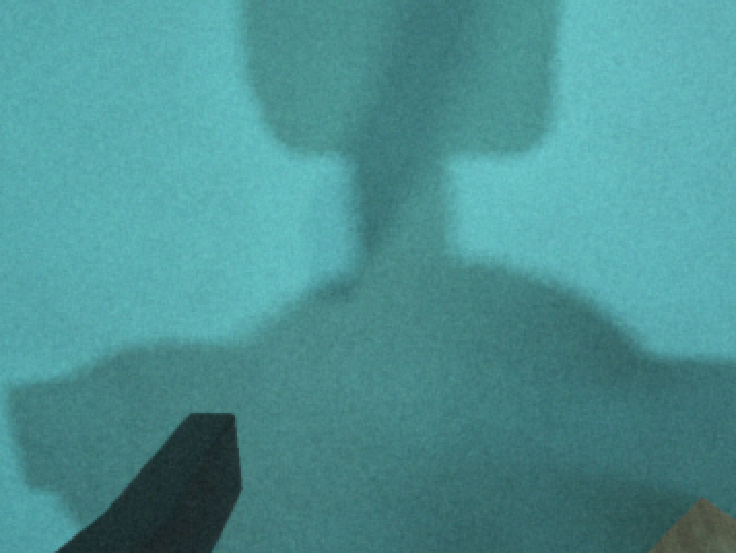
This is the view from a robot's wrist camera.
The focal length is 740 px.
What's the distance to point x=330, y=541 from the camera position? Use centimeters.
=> ~15 centimeters.
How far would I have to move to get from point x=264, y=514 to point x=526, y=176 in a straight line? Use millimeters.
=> ~82 millimeters.
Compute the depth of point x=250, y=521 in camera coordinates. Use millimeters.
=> ~147 millimeters.
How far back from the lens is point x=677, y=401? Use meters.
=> ~0.12 meters.
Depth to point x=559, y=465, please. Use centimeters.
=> ~13 centimeters.
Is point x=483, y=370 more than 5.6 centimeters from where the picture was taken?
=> Yes.
